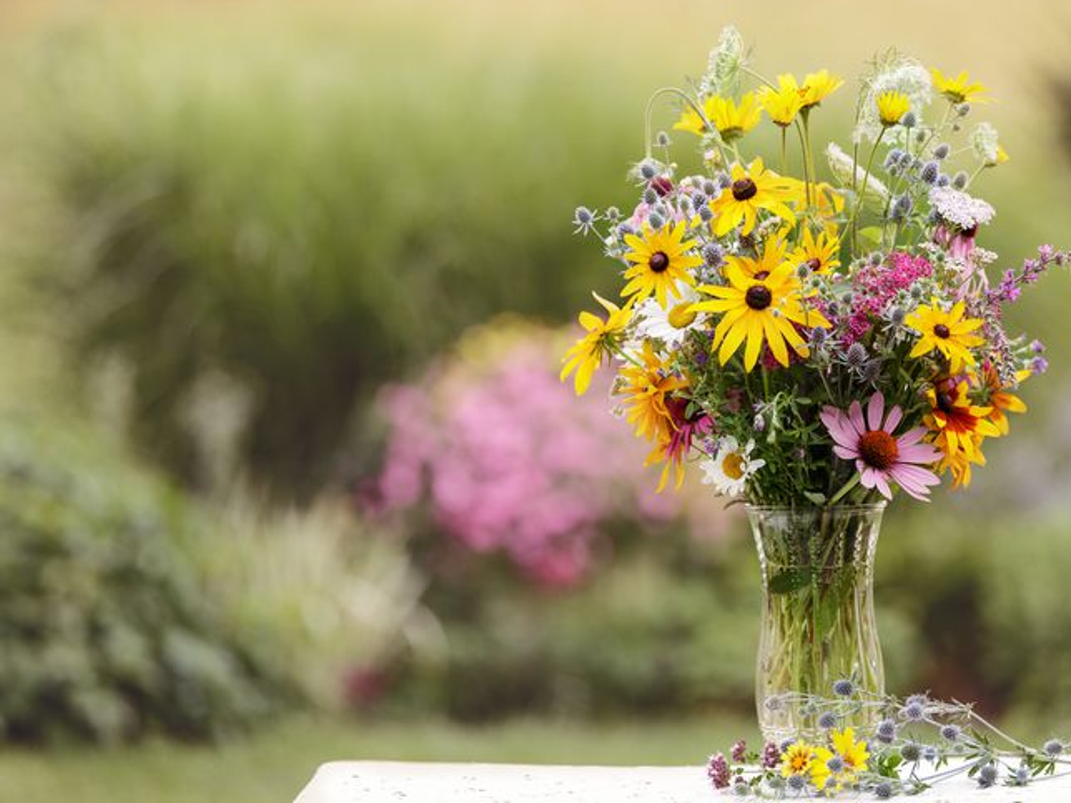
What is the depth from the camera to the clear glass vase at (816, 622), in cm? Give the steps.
Edge pixels: (774, 506), (783, 739)
Real size parallel to the image plane: about 16.8 cm
Size in the image = sqrt((783 - 774)^2 + (739 - 506)^2) = 233 px
Focal length: about 6060 px
Distance from the camera = focal length * real size / size in the image = 6060 * 16.8 / 233 = 436.9 cm
